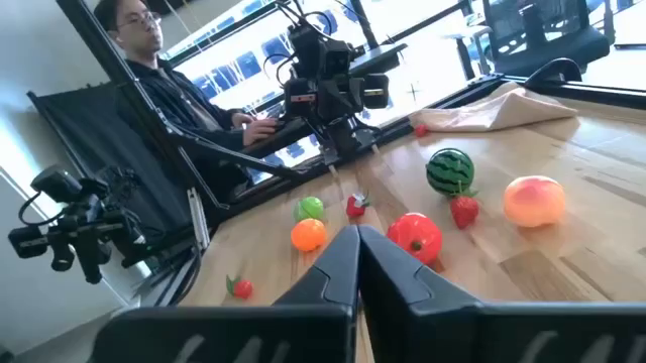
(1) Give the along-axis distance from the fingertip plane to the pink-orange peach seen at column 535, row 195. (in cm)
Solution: That'd be 19.6 cm.
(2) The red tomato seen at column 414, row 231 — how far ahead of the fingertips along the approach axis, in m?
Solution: The red tomato seen at column 414, row 231: 0.217 m.
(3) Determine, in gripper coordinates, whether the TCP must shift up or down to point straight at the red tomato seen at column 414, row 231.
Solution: In the end effector's frame, the vertical direction toward the red tomato seen at column 414, row 231 is down.
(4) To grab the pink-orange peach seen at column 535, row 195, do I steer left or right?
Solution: I'd say right.
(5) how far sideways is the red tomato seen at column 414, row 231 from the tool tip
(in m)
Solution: About 0.078 m to the right.
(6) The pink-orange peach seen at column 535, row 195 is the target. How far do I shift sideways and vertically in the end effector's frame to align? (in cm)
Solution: Move the gripper 18.5 cm to the right and 6.6 cm down.
